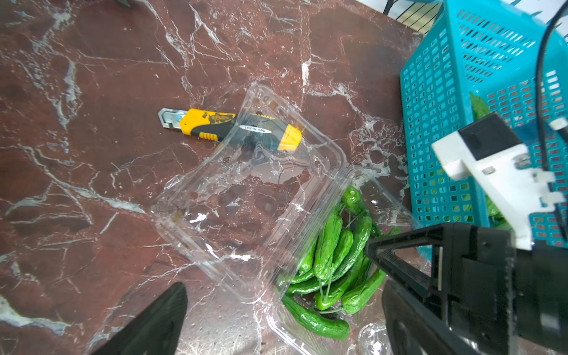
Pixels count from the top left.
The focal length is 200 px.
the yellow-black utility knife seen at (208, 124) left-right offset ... 81 millimeters to the left
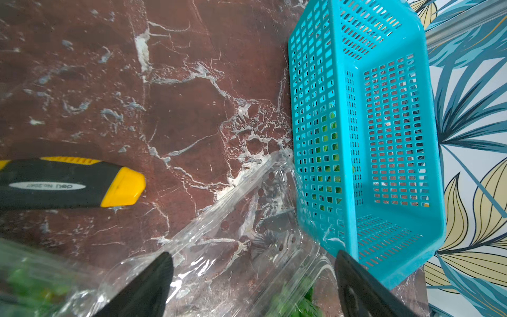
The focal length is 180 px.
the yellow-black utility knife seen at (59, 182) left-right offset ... 140 millimeters to the left
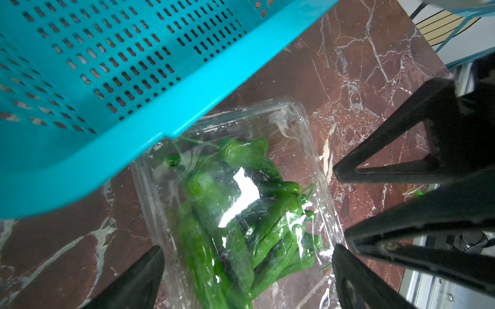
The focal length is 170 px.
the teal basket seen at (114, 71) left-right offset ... 120 millimeters to the left
